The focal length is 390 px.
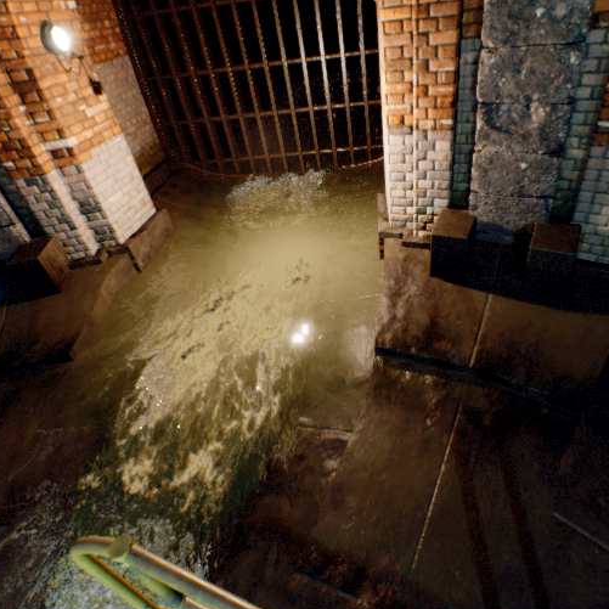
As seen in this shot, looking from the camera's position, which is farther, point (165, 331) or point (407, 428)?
point (165, 331)

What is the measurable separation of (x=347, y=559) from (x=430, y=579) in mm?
454

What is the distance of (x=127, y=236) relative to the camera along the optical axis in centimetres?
500

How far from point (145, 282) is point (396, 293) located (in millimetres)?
3100

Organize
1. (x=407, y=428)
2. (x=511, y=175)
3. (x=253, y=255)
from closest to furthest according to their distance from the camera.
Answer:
(x=407, y=428) < (x=511, y=175) < (x=253, y=255)

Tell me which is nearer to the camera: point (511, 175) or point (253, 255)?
point (511, 175)

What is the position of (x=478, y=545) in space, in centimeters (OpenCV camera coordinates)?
(97, 132, 220)

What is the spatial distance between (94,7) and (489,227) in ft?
19.5

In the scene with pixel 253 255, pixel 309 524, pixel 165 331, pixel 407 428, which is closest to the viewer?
pixel 309 524

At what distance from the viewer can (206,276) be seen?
5140 millimetres

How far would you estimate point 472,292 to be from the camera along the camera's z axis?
342cm

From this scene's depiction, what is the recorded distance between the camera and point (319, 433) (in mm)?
2965

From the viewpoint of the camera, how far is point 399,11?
114 inches

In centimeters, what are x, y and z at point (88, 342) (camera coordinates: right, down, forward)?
(-216, 35, 419)

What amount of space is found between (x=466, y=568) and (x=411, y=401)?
1.06 metres

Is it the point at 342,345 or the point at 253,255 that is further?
the point at 253,255

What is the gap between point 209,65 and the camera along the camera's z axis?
19.4 feet

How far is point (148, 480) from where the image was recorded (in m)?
3.27

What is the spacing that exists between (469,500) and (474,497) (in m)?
0.03

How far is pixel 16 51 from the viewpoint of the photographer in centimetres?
361

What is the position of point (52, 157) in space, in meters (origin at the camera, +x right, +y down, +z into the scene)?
(-2.64, -1.57, 4.22)

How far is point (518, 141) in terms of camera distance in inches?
113

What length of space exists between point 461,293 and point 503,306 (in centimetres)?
38
